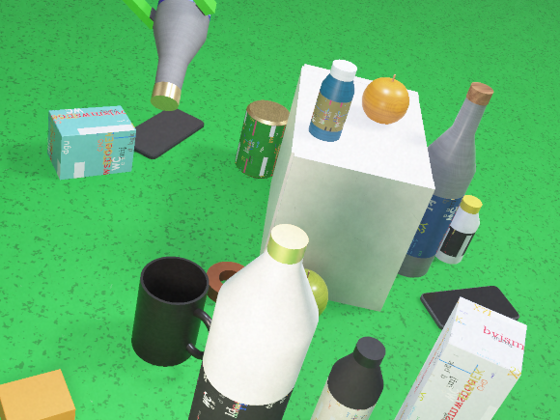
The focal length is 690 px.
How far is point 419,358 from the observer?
0.903 meters

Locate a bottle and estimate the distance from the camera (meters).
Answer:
(333, 101), 0.828 meters

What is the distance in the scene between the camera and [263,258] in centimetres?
55.2

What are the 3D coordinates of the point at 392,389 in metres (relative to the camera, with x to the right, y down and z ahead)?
(0.139, 0.222, 0.851)

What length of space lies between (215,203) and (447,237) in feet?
1.178

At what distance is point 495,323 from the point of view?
2.125ft

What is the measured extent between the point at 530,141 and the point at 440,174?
2.153 feet

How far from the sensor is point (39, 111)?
3.785 feet

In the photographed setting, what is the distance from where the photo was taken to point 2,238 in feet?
2.973

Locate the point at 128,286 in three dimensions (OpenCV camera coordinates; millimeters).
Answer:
(-194, 98, 889)

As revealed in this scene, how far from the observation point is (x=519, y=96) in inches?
65.57

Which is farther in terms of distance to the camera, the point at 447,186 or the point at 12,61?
the point at 12,61

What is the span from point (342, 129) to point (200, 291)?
0.871 ft

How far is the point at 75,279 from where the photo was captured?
878 mm

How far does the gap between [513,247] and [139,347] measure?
2.176 ft

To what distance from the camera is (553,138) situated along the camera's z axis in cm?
152.1

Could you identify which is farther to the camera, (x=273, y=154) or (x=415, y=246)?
(x=273, y=154)
